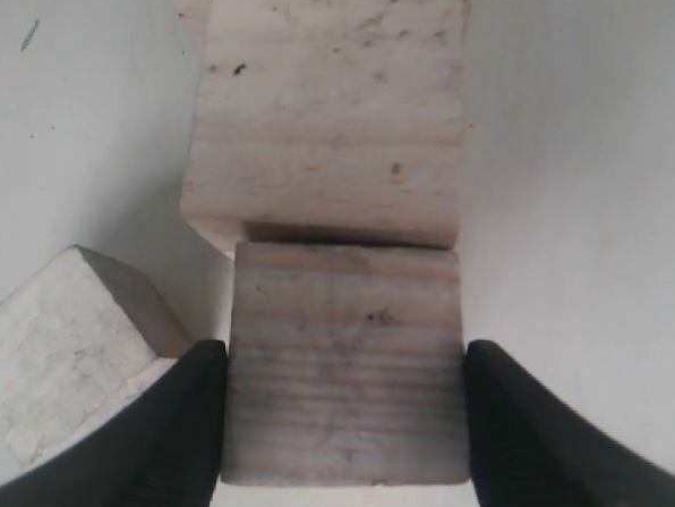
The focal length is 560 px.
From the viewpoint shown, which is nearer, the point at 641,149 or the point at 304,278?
the point at 304,278

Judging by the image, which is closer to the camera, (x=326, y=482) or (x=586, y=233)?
(x=326, y=482)

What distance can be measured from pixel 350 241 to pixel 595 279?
94mm

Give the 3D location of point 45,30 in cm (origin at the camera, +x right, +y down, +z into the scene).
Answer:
(-11.0, -8.5, 21.1)

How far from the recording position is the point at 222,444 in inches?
4.06

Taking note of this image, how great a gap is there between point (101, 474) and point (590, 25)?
0.627ft

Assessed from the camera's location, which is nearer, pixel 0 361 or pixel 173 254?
pixel 0 361

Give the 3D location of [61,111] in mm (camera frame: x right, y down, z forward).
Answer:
(-99, -51, 202)

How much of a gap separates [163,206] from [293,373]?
10.6 centimetres

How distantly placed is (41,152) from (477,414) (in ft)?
0.57

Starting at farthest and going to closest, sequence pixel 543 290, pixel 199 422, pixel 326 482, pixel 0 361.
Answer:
1. pixel 543 290
2. pixel 0 361
3. pixel 199 422
4. pixel 326 482

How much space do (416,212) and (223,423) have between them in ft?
0.17

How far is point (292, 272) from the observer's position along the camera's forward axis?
10.7cm

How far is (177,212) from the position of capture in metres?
0.19

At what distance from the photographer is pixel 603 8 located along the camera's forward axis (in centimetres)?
18.5

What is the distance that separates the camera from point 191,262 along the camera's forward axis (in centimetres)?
18.3

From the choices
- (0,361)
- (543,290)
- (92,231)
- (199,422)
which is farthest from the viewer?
(92,231)

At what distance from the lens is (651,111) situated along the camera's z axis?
17.6cm

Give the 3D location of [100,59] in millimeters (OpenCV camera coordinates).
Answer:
(-87, -71, 205)

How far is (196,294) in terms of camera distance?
0.592 ft

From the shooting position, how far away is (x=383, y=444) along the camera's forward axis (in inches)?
3.14

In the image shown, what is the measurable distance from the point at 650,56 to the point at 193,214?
0.519ft

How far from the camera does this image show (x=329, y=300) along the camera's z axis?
106 mm
